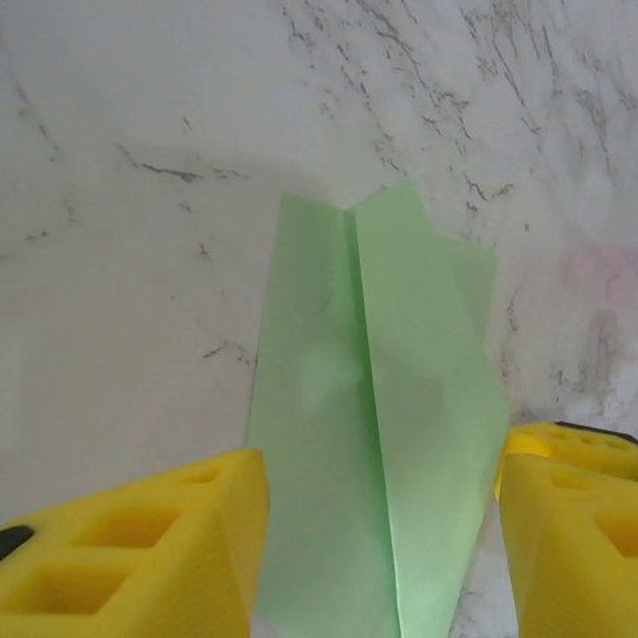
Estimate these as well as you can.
Operator: What's the remaining forward stroke to the plane at x=382, y=425? No need to be exact.
Robot: 57 millimeters more.
